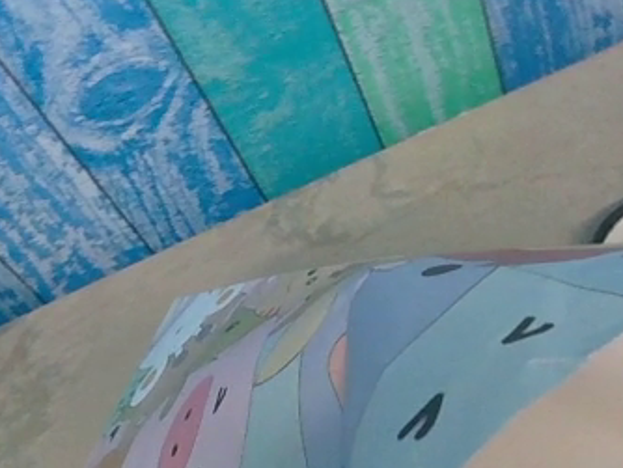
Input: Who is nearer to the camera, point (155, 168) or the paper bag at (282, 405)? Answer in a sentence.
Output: The nearer to the camera, of point (155, 168) and the paper bag at (282, 405), is the paper bag at (282, 405).
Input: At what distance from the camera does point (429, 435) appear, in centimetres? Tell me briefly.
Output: Along the camera's viewing axis, point (429, 435) is 9.1 cm out.
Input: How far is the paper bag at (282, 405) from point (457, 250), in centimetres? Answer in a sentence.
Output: Point (457, 250) lies at a distance from the paper bag at (282, 405) of about 31.5 cm.
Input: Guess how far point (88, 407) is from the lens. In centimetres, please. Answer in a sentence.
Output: Relative to the camera, point (88, 407) sits at a depth of 46.3 cm.
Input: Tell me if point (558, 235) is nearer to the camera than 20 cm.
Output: no
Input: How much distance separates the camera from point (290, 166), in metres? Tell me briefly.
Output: Point (290, 166) sits 0.534 m from the camera.
